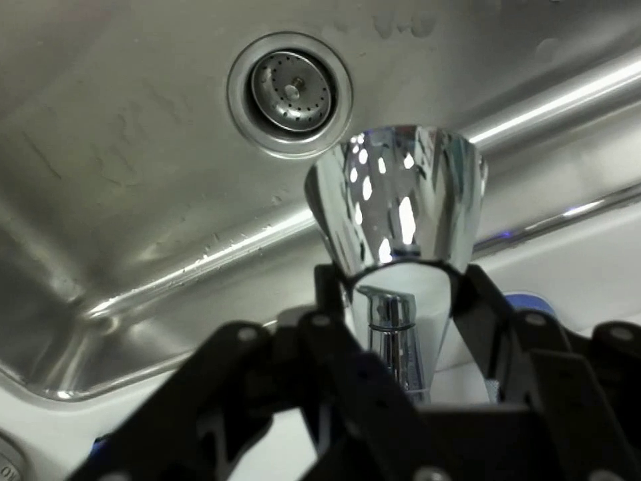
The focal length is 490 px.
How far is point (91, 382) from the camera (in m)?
0.511
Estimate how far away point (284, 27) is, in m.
0.409
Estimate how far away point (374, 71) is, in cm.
42.6
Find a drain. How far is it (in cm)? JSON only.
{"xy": [290, 81], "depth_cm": 44.1}
